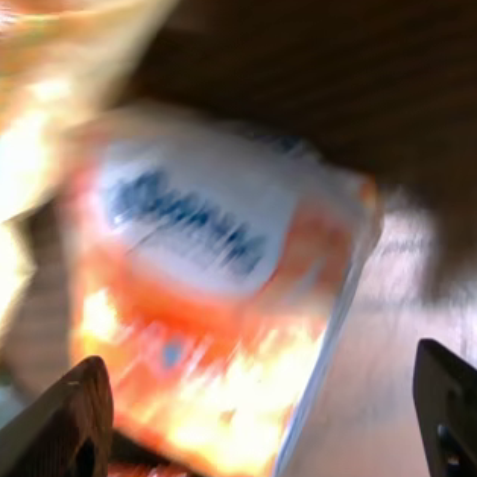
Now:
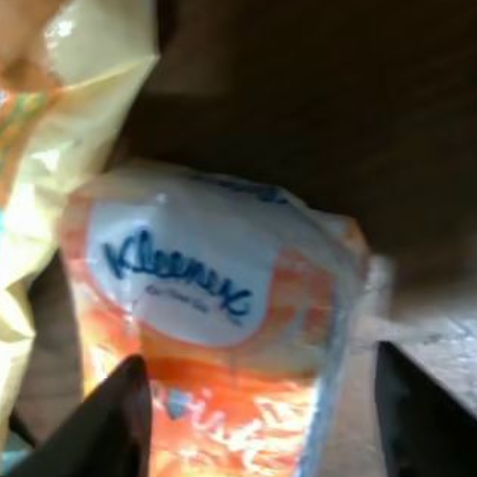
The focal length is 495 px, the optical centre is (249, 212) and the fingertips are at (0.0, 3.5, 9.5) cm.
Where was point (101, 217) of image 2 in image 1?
[114, 156]
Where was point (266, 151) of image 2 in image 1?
[288, 97]
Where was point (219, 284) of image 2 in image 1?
[239, 228]
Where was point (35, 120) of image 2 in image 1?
[46, 45]
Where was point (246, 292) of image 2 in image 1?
[266, 238]
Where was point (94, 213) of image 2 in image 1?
[108, 151]
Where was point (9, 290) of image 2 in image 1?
[6, 224]
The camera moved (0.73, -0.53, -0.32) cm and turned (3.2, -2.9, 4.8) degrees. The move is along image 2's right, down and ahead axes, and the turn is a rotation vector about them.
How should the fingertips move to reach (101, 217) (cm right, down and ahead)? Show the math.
In image 1: (114, 156)
Lens distortion: small
Corrected for the turn = (114, 156) rotated by (-3.2, 2.9, -4.8) degrees = (138, 195)
Disparity in x = 138 − 101 = 37 px
Pixels from centre = 138 − 249 = -111 px
Depth = (focal length × move right − pixels from centre × move ahead) / disparity = (495 × 0.73 − (-111) × (-0.32)) / 37 = (361.35 − 35.52) / 37 = 325.83 / 37 = 8.8 cm
Right of the camera = (x − centre x) × depth / focal length = (101 − 249) × 8.8 / 495 = -2.6 cm
Down from the camera = (y − centre y) × depth / focal length = (217 − 212) × 8.8 / 495 = 0.1 cm
Offset = (right, down, depth) − fingertips = (-2.6, 0.1, 8.8) − (0.0, 3.5, 9.5) = (-2.6, -3.4, -0.7) cm
Between the fingers? no
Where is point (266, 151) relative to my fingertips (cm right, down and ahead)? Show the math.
In image 1: (288, 97)
Lens distortion: small
Corrected for the turn = (288, 97) rotated by (-3.2, 2.9, -4.8) degrees = (304, 121)
Disparity in x = 304 − 266 = 38 px
Pixels from centre = 304 − 249 = 55 px
Depth = (focal length × move right − pixels from centre × move ahead) / disparity = (495 × 0.73 − 55 × (-0.32)) / 38 = (361.35 − (-17.6)) / 38 = 378.95 / 38 = 10.0 cm
Right of the camera = (x − centre x) × depth / focal length = (266 − 249) × 10.0 / 495 = 0.3 cm
Down from the camera = (y − centre y) × depth / focal length = (151 − 212) × 10.0 / 495 = -1.2 cm
Offset = (right, down, depth) − fingertips = (0.3, -1.2, 10.0) − (0.0, 3.5, 9.5) = (0.3, -4.7, 0.5) cm
Between the fingers? no
